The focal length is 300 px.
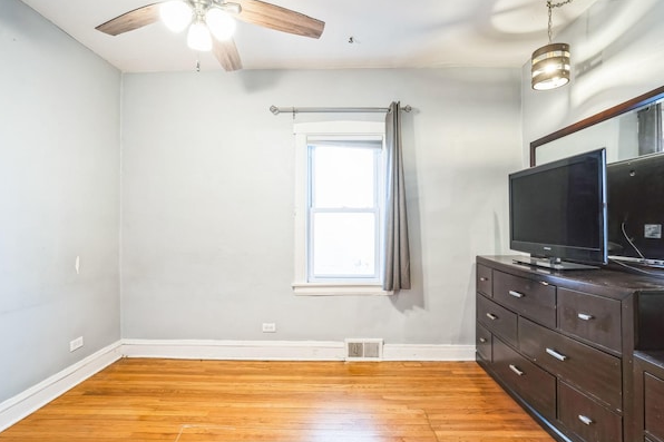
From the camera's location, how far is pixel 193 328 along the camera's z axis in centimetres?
282

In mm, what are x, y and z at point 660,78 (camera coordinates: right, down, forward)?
(1751, -760, 1663)

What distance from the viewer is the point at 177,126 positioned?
285 cm

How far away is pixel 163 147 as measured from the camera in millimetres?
2846

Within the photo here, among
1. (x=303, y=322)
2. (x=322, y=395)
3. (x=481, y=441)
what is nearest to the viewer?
(x=481, y=441)

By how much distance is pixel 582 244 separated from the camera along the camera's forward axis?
5.87ft

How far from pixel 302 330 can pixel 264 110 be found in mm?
2108

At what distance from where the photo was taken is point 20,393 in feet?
6.24

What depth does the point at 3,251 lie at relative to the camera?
1.82 metres

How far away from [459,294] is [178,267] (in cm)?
267

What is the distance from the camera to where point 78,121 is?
239 cm

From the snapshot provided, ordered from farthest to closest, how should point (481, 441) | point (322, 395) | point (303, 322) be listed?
point (303, 322), point (322, 395), point (481, 441)

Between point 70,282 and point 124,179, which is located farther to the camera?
point 124,179

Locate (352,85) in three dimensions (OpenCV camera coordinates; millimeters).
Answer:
(191, -1278, 2865)

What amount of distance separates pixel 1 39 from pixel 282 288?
2574 mm

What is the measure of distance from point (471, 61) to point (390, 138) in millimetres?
1029

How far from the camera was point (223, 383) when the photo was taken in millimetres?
2359

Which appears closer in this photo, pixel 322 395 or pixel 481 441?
pixel 481 441

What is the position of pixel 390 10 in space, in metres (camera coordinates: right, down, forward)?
(0.40, -1.45, 2.11)

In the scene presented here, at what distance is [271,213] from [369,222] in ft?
3.11

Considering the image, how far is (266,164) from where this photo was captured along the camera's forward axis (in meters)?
2.85

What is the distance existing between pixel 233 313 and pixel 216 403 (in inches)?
33.6

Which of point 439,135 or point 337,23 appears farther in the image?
point 439,135
